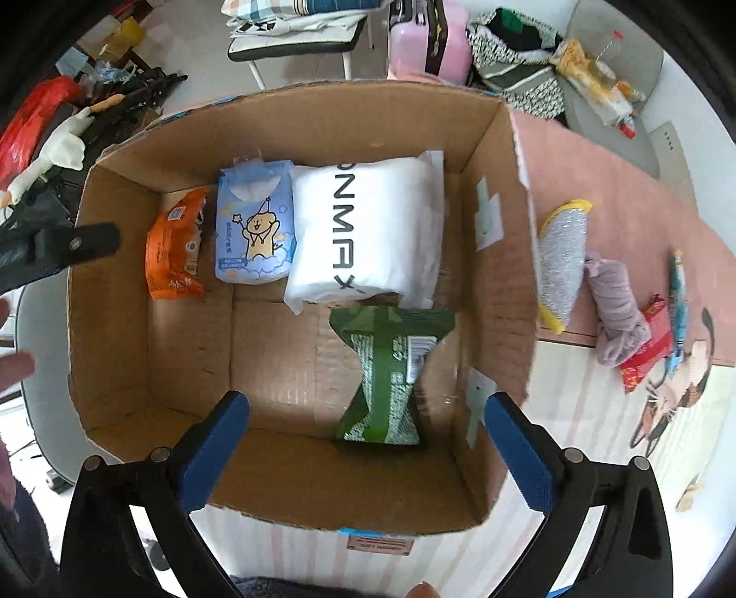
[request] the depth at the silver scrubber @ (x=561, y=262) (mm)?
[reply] About 225mm.
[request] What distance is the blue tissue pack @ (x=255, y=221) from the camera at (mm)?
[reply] About 223mm.
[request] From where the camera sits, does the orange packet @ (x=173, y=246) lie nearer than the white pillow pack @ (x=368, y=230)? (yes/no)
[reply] No.
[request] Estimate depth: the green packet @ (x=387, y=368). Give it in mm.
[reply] About 199mm.
